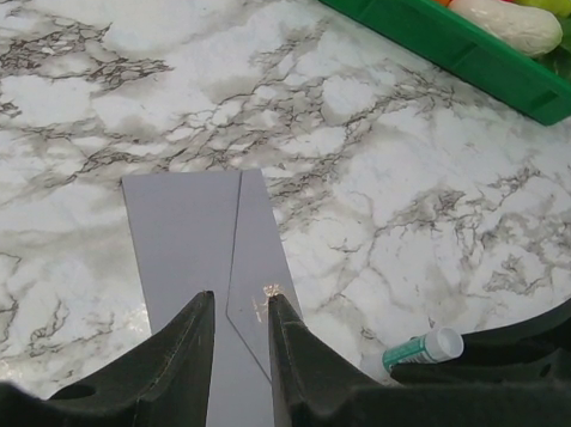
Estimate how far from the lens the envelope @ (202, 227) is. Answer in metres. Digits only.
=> 0.338
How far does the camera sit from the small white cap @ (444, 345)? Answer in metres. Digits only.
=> 0.288
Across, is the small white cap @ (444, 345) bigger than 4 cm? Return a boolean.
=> false
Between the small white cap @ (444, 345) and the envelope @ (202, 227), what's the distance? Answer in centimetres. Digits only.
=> 17.9
